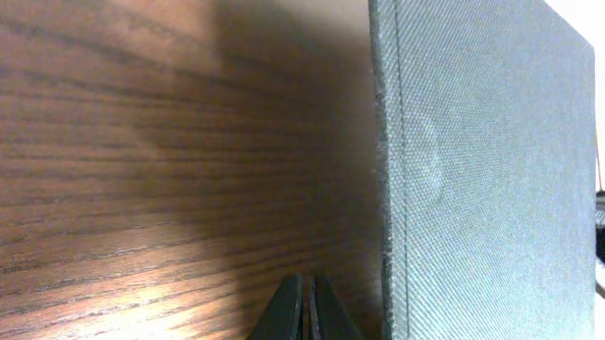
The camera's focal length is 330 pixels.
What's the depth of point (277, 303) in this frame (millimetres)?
The camera is separated from point (277, 303) by 72 mm.
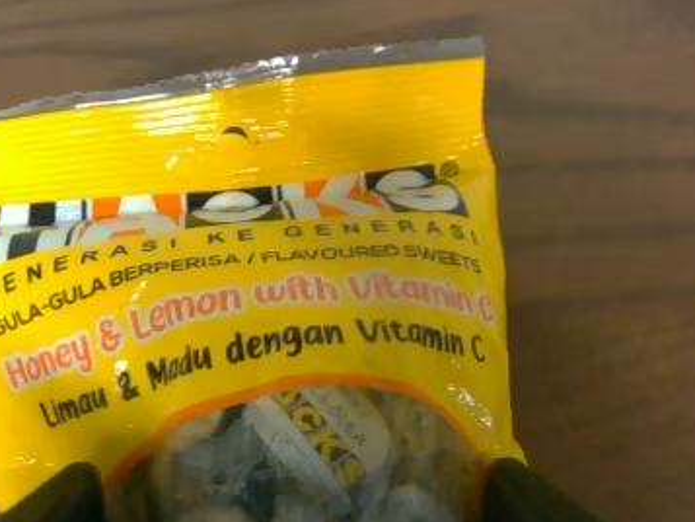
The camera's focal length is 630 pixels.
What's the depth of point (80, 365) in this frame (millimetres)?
The camera is separated from point (80, 365) by 95 mm.
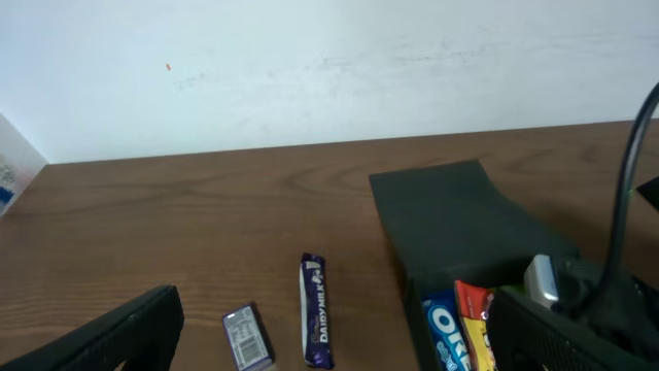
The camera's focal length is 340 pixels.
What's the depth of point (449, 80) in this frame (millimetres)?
The camera is separated from point (449, 80) by 612 mm.
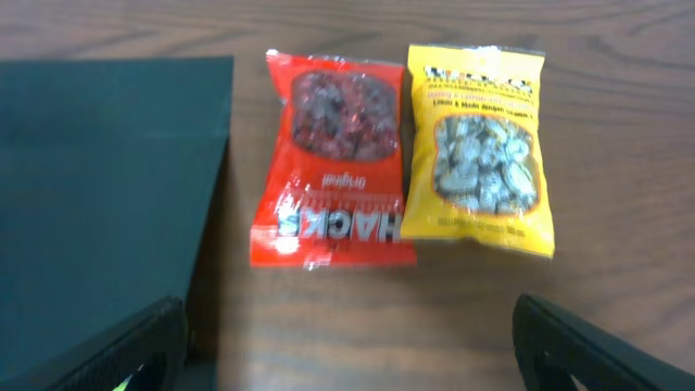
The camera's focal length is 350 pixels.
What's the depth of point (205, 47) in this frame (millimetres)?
The camera is separated from point (205, 47) by 310 mm.
